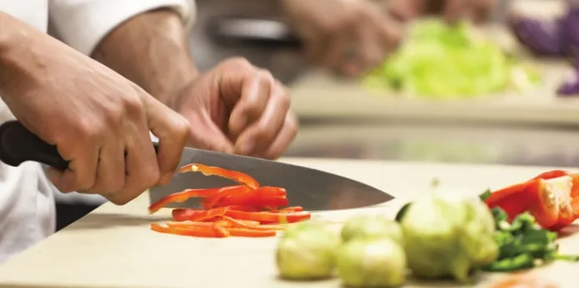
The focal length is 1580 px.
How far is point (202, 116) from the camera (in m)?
1.55
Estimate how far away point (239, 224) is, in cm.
133.1
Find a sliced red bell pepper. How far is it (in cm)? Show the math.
Pixel: (194, 194)
Edges: (149, 206), (246, 186)
Apparent size = √((246 - 149)² + (206 - 186)²) = 99 px
Real size ≈ 8.7 cm
Depth = focal length × real size / apparent size = 1580 × 8.7 / 99 = 138.8 cm
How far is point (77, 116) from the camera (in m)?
1.26
